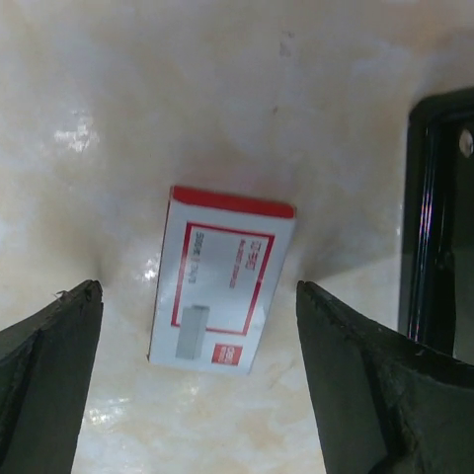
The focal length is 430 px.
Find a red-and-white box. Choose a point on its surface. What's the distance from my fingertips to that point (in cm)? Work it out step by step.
Where the fingertips would meet: at (197, 292), depth ≈ 14.9 cm
Red-and-white box: at (226, 229), depth ≈ 12.9 cm
Forward = object depth − fingertip depth = 12.9 − 14.9 = -2.0 cm
Right of the fingertips ≈ 0.9 cm
Down from the fingertips ≈ -2.2 cm
Distance = √(forward² + right² + down²) = √((-2.0)² + 0.9² + (-2.2)²) = 3.1 cm
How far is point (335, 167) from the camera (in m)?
0.13
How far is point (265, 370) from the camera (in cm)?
17.4
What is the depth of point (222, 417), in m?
0.19
